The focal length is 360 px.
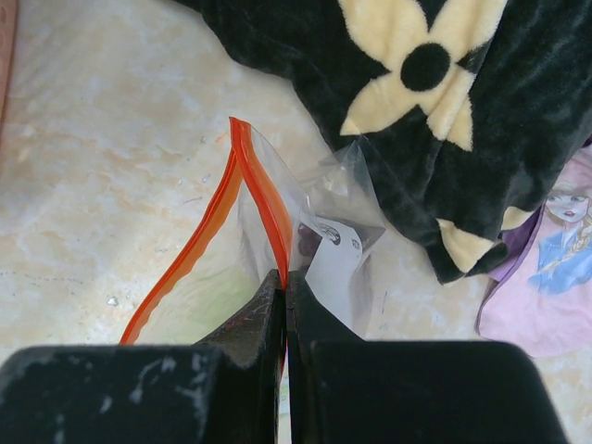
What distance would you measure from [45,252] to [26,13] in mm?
220

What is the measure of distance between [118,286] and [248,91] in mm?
230

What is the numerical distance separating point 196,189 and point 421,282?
0.259 meters

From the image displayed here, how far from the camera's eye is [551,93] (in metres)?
0.250

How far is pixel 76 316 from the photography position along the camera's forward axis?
331 mm

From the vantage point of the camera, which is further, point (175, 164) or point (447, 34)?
point (175, 164)

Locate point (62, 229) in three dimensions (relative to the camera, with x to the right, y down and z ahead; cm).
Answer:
(-21.6, 0.7, 33.2)

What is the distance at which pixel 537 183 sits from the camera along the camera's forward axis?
299mm

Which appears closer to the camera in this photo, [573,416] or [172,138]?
[172,138]

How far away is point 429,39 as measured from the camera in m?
0.242

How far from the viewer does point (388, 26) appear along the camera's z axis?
24.4 cm

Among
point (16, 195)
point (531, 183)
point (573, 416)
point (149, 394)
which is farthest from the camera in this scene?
point (573, 416)

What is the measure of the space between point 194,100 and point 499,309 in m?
0.403

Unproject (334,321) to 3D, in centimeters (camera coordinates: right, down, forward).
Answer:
(1.0, 2.4, 8.9)

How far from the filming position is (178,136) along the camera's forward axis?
35.5 cm

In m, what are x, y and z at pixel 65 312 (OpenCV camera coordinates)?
(-0.212, 0.084, 0.330)

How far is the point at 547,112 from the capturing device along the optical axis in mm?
256

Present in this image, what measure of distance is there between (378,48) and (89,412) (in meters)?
0.275

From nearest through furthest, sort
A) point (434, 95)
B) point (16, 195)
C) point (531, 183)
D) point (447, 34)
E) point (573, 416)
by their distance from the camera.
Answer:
point (447, 34) → point (434, 95) → point (531, 183) → point (16, 195) → point (573, 416)

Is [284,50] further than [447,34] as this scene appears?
Yes

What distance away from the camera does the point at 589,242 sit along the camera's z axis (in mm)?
385

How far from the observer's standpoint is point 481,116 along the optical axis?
0.260 meters

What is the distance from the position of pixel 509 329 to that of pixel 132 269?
1.359ft
